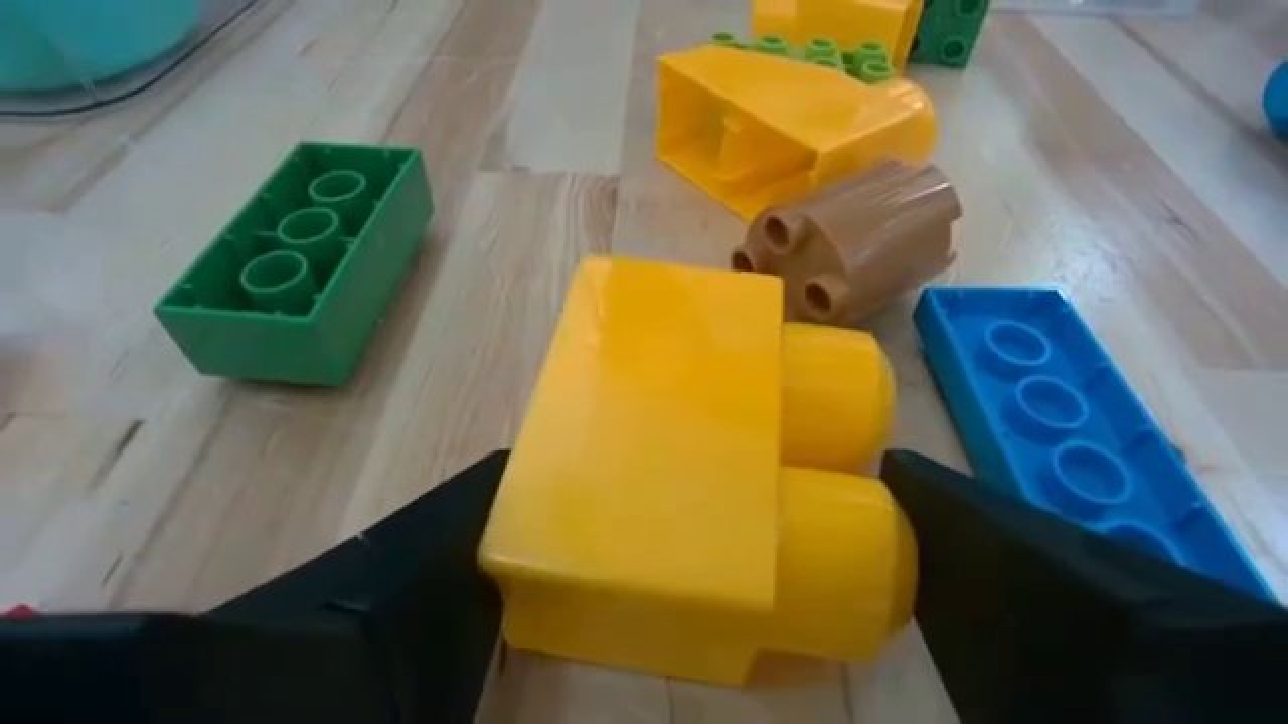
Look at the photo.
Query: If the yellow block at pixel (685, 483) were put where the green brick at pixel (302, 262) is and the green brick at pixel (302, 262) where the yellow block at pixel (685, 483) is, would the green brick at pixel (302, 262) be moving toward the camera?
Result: yes
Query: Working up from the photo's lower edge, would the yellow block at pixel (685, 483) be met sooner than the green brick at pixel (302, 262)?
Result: yes
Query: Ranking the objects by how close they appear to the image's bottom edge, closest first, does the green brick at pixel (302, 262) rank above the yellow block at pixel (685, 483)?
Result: no
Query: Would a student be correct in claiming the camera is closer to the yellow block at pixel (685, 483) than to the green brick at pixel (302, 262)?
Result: yes
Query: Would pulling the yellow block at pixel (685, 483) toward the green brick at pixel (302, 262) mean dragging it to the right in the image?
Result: no
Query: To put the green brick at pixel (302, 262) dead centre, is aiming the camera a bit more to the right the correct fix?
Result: no
